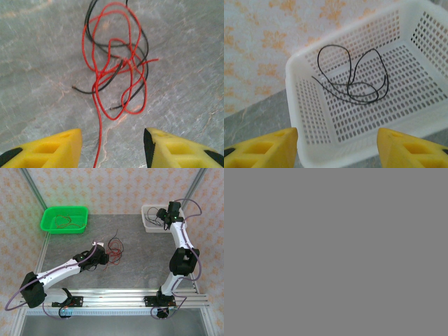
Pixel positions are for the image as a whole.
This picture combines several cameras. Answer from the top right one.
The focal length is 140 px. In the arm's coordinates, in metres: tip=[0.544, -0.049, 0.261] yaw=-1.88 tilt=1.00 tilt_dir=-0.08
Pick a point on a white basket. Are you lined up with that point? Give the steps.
White basket: pixel (294, 73)
Spot straight below the gripper: (367, 147)
Offset right in the picture ≈ -0.156 m
Offset up in the picture ≈ 0.161 m
Picture right, in the arm's axes = (cos(yaw), sin(yaw)) = (cos(-1.88), sin(-1.88)) = (-0.304, -0.953)
Picture up, in the arm's axes = (-sin(yaw), cos(yaw)) = (0.953, -0.304)
Move = offset right × picture right + offset up × picture up = -0.156 × (-0.304, -0.953) + 0.161 × (0.953, -0.304) = (0.201, 0.100) m
Target = tip + move = (0.544, -0.049) + (0.201, 0.100) = (0.745, 0.051) m
Distance to move = √(0.201² + 0.100²) = 0.225 m
Lined up (within 0.02 m)? 0.225 ≥ 0.02, so no
